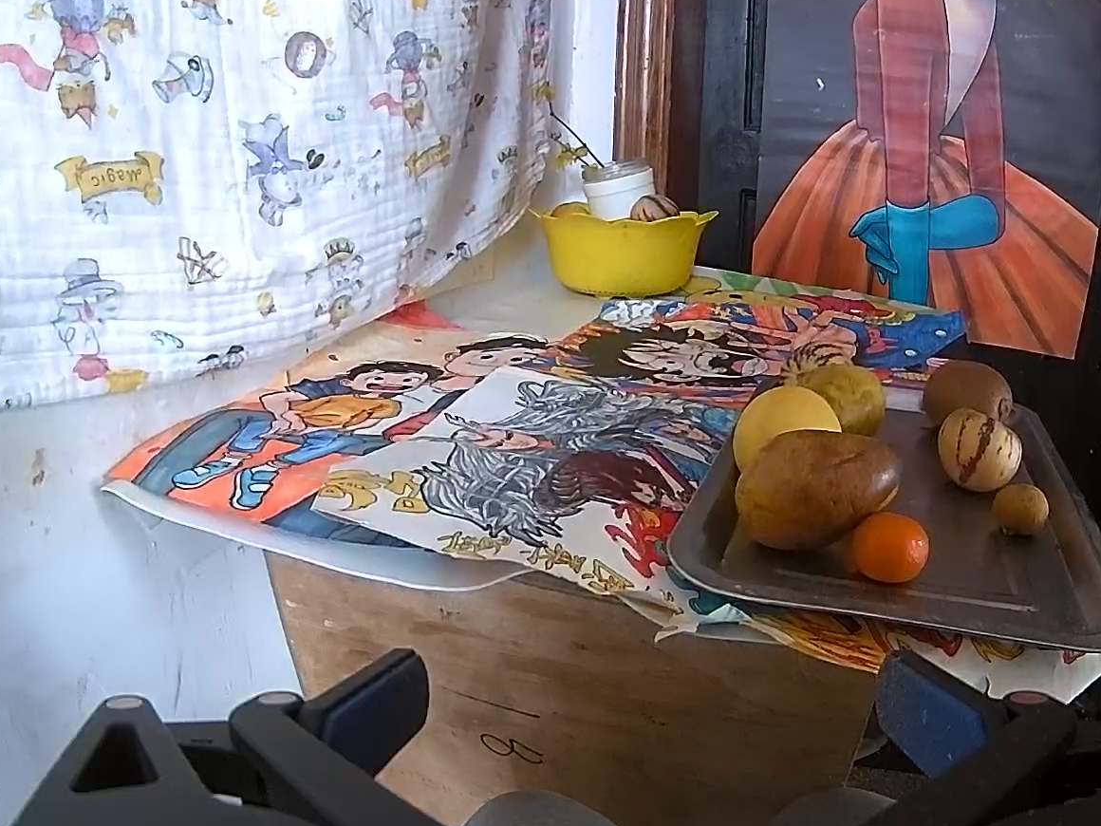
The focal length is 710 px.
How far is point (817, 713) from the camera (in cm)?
40.7
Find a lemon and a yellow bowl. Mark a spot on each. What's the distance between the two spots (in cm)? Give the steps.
Lemon: pixel (775, 403), depth ≈ 34.6 cm
Yellow bowl: pixel (596, 256), depth ≈ 74.9 cm
Difference across the image ≈ 24.4 cm
Depth difference = 74.9 - 34.6 = 40.3 cm
Total distance = √(difference across the image² + depth difference²) = √(24.4² + 40.3²) = 47.1 cm
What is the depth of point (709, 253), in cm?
113.9
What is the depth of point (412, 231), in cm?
53.6
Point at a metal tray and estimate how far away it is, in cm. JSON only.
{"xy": [1054, 591], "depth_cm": 28.0}
